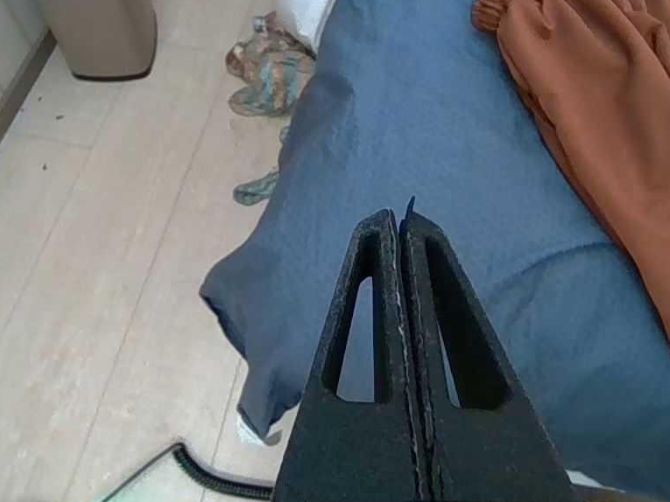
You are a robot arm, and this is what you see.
pixel (602, 183) distance from viewpoint	0.384 metres.
closer: pixel (182, 423) or pixel (363, 134)	Pixel (363, 134).
distance from camera to pixel (152, 297)	1.000 metres.
depth at pixel (172, 461)	0.884 metres.
